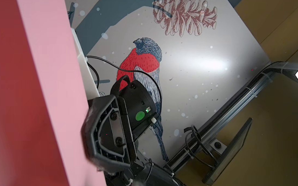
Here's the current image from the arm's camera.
From the lens, pixel (166, 99) is about 0.725 m away.
distance from pixel (166, 99) to pixel (271, 94) is roughly 0.479 m
Pixel (252, 163) lies at a distance from pixel (200, 5) of about 0.688 m.
The distance from the camera to pixel (282, 95) is 0.919 m.
Pixel (180, 37) and pixel (216, 91) sit about 0.238 m from each other.
